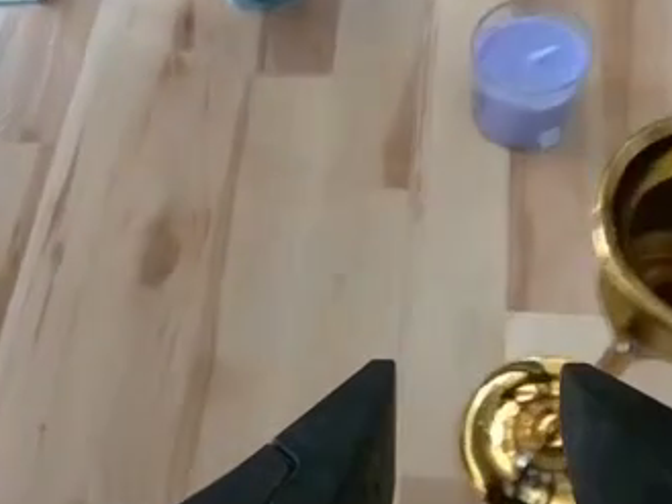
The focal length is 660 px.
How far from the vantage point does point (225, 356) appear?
287mm

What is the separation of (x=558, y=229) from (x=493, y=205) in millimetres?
31

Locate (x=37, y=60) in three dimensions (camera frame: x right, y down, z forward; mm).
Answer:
(-155, -101, 374)

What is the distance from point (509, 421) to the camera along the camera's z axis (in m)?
0.25

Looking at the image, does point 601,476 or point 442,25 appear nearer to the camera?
point 601,476

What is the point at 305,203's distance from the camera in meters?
0.31

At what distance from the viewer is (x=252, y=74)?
13.70 inches

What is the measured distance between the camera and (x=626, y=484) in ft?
0.24

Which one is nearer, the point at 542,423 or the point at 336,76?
the point at 542,423

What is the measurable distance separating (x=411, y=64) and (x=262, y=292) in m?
0.14

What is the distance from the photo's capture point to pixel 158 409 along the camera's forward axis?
282 mm

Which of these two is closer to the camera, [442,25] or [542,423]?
[542,423]

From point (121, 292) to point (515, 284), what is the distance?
0.573ft

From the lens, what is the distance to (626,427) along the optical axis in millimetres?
75

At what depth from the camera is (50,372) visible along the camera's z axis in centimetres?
29.7

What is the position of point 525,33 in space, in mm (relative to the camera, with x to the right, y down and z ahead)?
(84, -97, 289)

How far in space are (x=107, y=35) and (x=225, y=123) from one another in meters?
0.09
